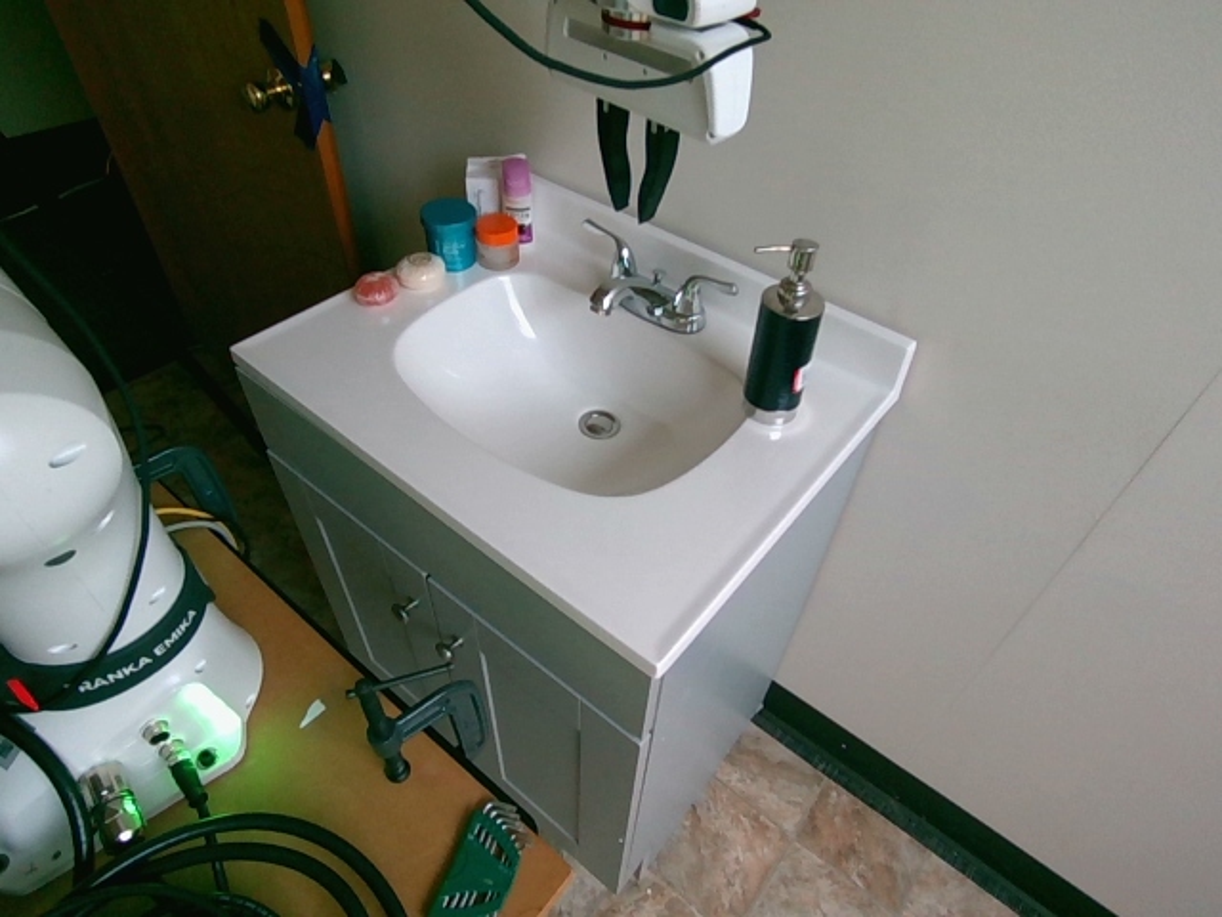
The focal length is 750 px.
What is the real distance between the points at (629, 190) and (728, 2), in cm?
20.2
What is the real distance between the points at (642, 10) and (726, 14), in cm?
6.0
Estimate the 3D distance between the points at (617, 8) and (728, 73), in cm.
9.8
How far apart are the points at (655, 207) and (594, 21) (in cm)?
15.3
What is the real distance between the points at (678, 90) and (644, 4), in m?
0.06
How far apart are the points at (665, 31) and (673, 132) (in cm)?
9.0
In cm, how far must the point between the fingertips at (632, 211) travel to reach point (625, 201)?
1.4
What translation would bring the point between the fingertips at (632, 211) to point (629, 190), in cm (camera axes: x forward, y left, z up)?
0.1, 0.3, 2.0
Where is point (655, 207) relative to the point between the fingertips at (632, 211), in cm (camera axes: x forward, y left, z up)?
-1.6, -2.0, -0.2
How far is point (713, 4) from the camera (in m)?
0.50
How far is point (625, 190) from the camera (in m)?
0.68
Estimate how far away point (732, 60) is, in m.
0.52
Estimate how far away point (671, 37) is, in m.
0.53
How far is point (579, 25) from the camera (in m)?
0.60
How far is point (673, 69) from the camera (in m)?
0.55
